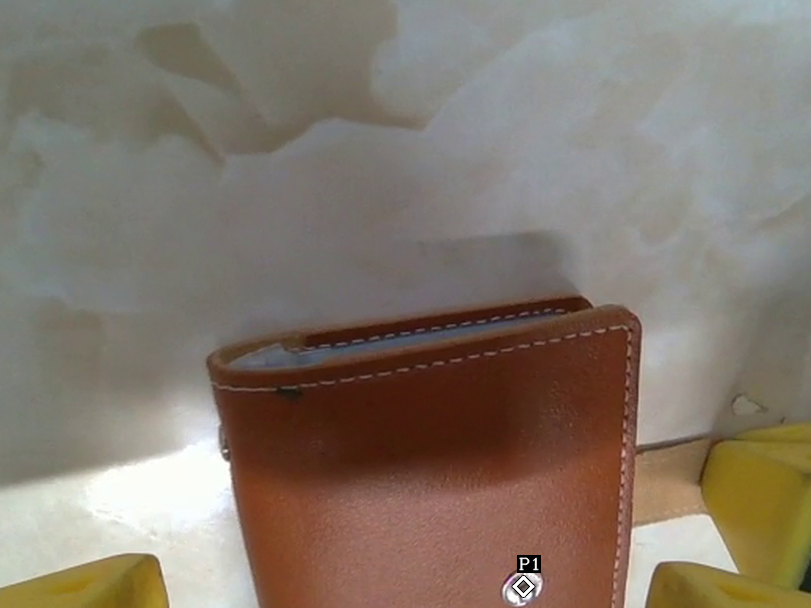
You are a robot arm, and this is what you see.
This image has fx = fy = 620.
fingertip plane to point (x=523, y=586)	2.0 cm
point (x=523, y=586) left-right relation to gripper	right
